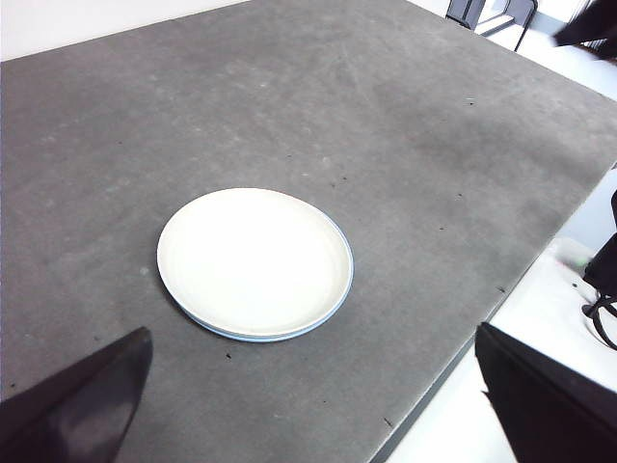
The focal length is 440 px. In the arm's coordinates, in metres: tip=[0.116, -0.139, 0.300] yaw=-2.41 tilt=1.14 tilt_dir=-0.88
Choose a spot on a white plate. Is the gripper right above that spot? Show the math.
White plate: at (255, 262)
Going straight down, the gripper lands: below the picture
Error right in the picture ≈ -0.043 m
Error up in the picture ≈ 0.255 m
Picture right, in the arm's axes = (cos(yaw), sin(yaw)) = (cos(-2.41), sin(-2.41)) = (-0.744, -0.668)
Picture up, in the arm's axes = (-sin(yaw), cos(yaw)) = (0.668, -0.744)
Move = error right · picture right + error up · picture up = -0.043 · (-0.744, -0.668) + 0.255 · (0.668, -0.744) = (0.202, -0.161) m
New position = tip + move = (0.116, -0.139) + (0.202, -0.161) = (0.318, -0.300) m
Distance to move = √(0.202² + (-0.161)²) = 0.258 m
Lined up (within 0.02 m)? 0.258 ≥ 0.02, so no
